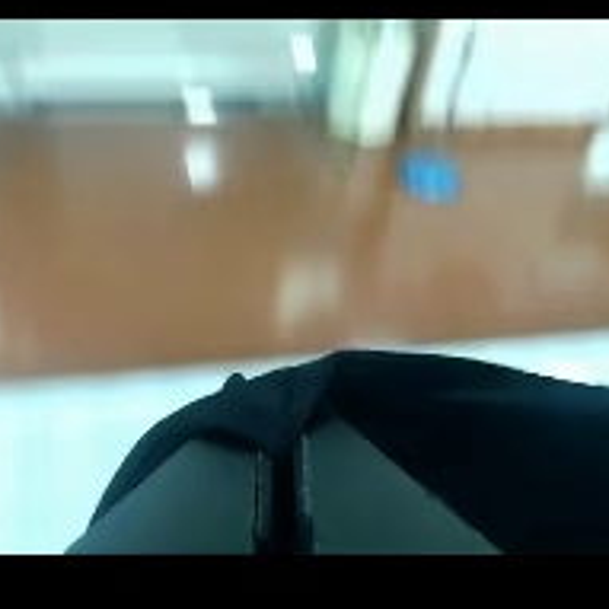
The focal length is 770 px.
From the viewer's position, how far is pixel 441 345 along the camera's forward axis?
940 mm

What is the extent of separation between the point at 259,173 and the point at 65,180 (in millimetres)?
285

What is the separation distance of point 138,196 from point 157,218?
6.0 centimetres

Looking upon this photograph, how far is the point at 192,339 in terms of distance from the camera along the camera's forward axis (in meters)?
0.90

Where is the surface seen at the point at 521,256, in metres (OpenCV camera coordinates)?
(0.304, -0.067, 1.080)

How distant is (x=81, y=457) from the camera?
29.78 inches

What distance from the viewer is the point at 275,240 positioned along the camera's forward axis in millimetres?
1049

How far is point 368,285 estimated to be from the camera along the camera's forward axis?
1.00m

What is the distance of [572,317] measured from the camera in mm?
1007

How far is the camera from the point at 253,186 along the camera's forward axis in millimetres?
1137

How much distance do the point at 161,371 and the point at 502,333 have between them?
0.43 metres

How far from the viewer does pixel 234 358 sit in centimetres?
88.3

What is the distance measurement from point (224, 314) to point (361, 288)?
0.18 metres

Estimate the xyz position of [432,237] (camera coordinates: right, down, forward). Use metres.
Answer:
(0.181, -0.095, 1.087)

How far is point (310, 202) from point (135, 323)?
1.132ft

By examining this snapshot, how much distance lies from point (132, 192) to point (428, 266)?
432mm

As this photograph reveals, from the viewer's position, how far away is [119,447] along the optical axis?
2.520ft

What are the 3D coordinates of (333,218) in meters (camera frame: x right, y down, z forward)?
(0.041, -0.123, 1.097)
